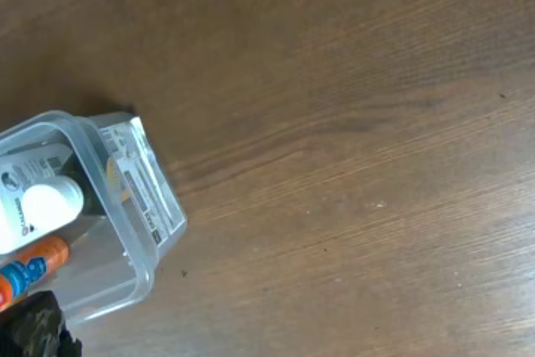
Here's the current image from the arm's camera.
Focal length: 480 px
For my lab report, what is the width of the white cap at x=54, y=200, in mm? Roughly is fine. 36
At what distance from the camera does the white cap at x=54, y=200 appear, in mm? Roughly is fine. 286
